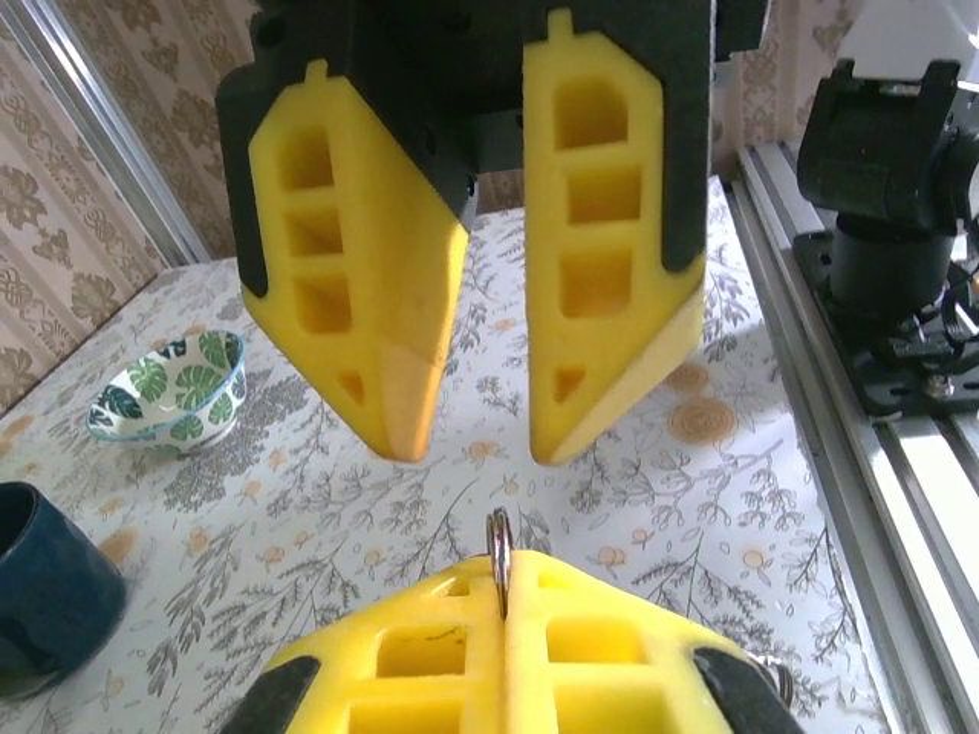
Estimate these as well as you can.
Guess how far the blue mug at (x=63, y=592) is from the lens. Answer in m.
Its depth is about 0.314m.
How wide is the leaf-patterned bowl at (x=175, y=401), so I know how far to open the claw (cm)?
Looks like 11.6cm.
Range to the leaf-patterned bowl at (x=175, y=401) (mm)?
493mm, roughly.
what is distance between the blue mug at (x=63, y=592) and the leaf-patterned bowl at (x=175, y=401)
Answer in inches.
My estimate is 8.0in.
